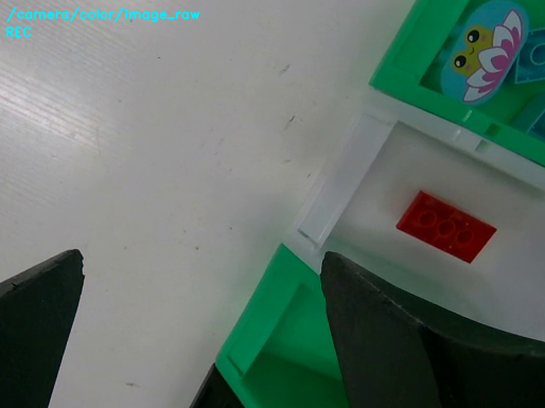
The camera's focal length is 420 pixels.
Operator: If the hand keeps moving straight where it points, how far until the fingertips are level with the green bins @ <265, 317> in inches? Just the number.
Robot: 2.2
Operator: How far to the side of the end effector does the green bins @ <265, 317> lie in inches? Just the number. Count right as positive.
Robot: +1.7
